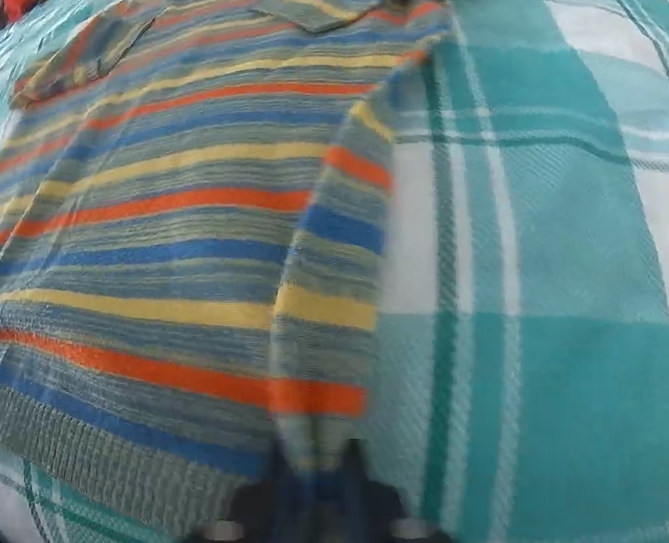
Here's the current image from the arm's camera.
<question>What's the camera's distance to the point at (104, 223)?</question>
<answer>Somewhere near 18.2 centimetres.</answer>
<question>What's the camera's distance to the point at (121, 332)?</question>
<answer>Somewhere near 13.9 centimetres.</answer>
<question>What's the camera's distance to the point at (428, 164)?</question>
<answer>Somewhere near 17.3 centimetres.</answer>
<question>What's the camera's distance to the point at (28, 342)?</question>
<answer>Somewhere near 14.5 centimetres.</answer>
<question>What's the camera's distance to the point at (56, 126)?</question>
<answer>Somewhere near 26.9 centimetres.</answer>
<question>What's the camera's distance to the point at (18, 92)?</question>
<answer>Somewhere near 31.5 centimetres.</answer>
